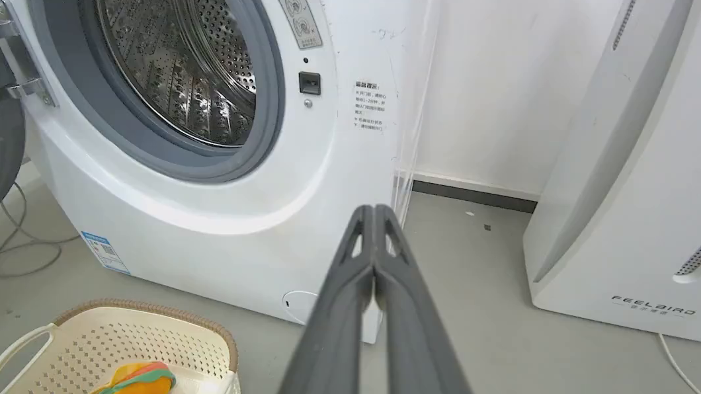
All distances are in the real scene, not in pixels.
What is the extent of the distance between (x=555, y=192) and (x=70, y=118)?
2.782 feet

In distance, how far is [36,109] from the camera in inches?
19.21

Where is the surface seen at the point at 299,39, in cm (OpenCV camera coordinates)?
(-5.0, -15.3, 32.0)

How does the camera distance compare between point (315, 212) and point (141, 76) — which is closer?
point (315, 212)

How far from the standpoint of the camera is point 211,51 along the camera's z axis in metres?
0.703

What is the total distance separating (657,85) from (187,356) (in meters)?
0.794

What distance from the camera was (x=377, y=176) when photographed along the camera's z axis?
1.188ft

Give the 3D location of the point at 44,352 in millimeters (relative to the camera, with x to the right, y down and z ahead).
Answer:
(-439, 223, 469)

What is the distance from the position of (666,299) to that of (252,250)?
2.364 ft

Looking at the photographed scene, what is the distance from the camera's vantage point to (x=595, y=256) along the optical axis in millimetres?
528

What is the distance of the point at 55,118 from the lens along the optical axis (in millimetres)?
504

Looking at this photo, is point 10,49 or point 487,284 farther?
point 487,284

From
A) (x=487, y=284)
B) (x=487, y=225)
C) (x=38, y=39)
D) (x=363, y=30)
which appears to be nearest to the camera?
(x=363, y=30)

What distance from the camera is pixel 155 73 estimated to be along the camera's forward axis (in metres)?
0.665

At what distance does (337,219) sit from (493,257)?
0.541m

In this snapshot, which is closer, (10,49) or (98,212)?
(10,49)

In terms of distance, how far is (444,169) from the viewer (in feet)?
3.080

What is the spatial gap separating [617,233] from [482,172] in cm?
43.9

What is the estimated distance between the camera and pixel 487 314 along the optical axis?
2.191ft

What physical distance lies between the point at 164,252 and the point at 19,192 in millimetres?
800

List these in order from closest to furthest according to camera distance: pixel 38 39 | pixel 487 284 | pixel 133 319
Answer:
pixel 38 39, pixel 133 319, pixel 487 284

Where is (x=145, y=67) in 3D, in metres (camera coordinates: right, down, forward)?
(-0.410, -0.260, 0.664)

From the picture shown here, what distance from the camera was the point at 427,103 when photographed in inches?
33.07
